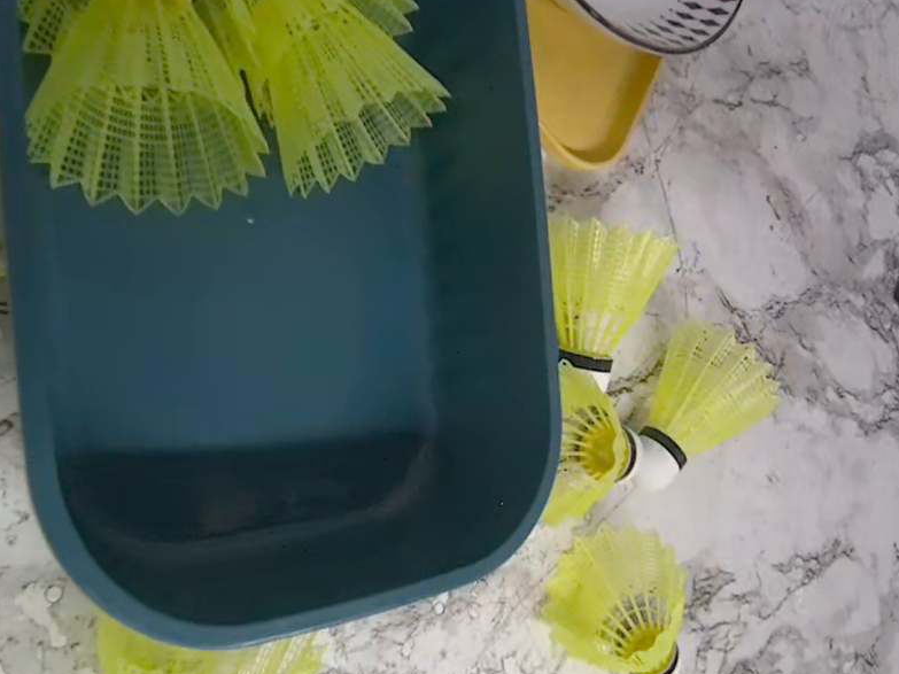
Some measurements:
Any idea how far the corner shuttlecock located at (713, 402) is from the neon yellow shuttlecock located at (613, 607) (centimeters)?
approx. 11 cm

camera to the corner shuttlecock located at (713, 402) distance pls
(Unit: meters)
approx. 0.38 m

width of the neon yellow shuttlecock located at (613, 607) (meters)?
approx. 0.06 m

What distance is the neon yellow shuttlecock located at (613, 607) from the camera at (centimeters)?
approx. 34 cm

